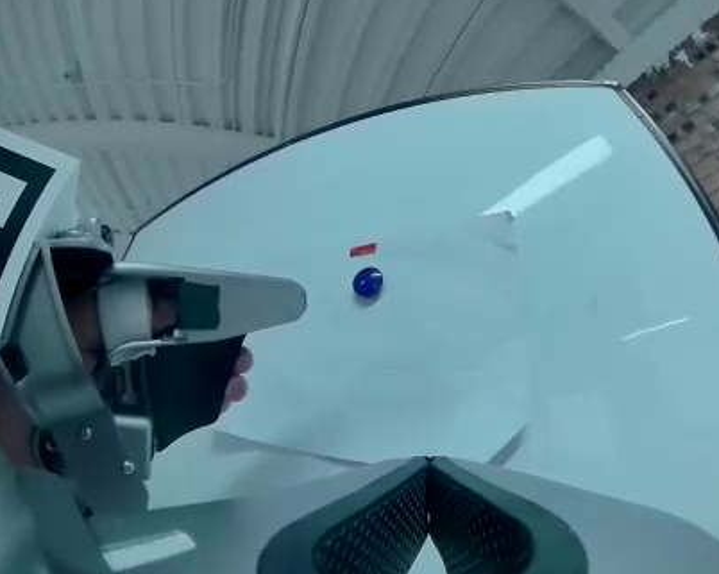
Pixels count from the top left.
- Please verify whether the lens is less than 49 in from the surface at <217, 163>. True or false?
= false
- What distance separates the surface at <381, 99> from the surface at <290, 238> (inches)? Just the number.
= 61
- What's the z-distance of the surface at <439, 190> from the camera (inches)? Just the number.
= 10
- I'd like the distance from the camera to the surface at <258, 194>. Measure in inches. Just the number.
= 17
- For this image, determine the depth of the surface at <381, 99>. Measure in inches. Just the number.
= 58
